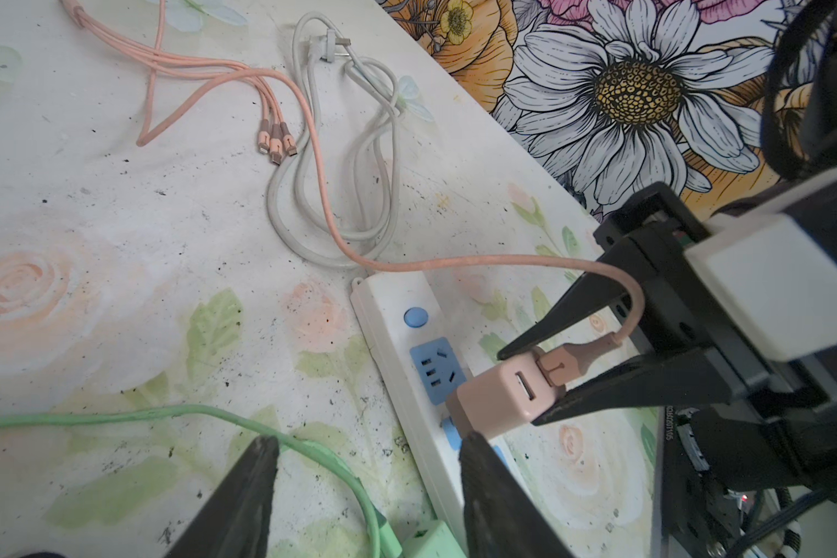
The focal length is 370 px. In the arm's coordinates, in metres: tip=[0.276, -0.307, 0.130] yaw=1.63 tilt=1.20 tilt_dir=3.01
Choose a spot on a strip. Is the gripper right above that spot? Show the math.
Strip: pixel (391, 295)
Spot straight below the gripper: (259, 516)
Gap right in the picture ≈ 0.060 m
Gap up in the picture ≈ 0.114 m
Picture right, in the arm's axes = (cos(yaw), sin(yaw)) = (cos(1.63), sin(1.63)) = (-0.059, 0.998)
Picture up, in the arm's axes = (-sin(yaw), cos(yaw)) = (-0.998, -0.059)
Move = gap right × picture right + gap up × picture up = 0.060 × (-0.059, 0.998) + 0.114 × (-0.998, -0.059) = (-0.117, 0.053) m
New position = tip + move = (0.276, -0.307) + (-0.117, 0.053) = (0.159, -0.254) m
Distance to move = √((-0.117)² + 0.053²) = 0.128 m
Lined up (within 0.02 m)? 0.128 ≥ 0.02, so no
